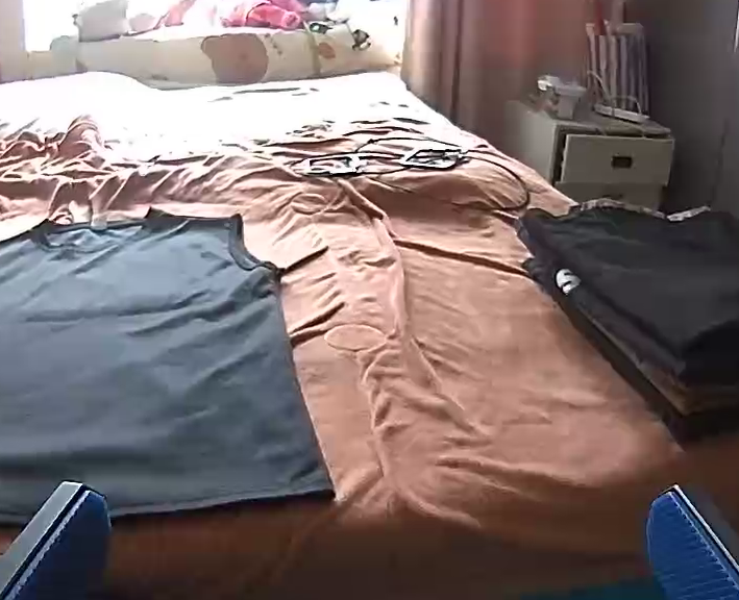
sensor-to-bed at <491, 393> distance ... 55.1 centimetres
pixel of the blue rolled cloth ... Not in the image
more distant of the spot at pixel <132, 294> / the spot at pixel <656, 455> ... The spot at pixel <132, 294>
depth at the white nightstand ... 168.6 centimetres
